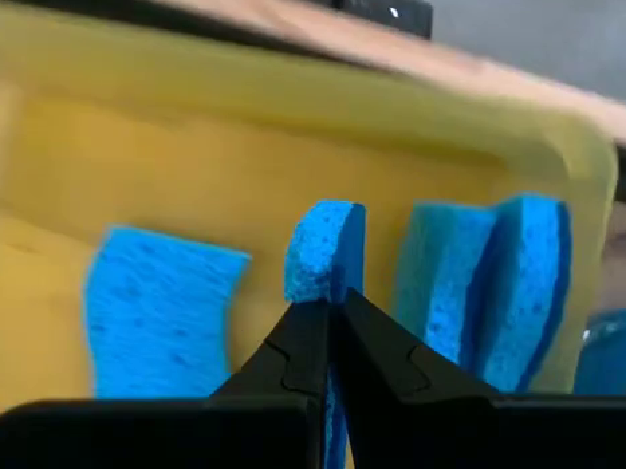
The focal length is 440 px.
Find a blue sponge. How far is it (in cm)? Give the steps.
Position in the image: (164, 280)
Edges: (86, 307), (225, 332)
Apparent size = √((225 - 86)² + (332 - 307)²) = 141 px
Actual size ≈ 6.2 cm
Depth = focal length × actual size / apparent size = 440 × 6.2 / 141 = 19.3 cm
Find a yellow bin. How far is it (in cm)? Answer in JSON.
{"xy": [56, 125], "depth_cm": 20.6}
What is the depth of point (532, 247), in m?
0.13
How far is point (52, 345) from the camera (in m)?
0.21
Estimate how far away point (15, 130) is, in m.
0.21
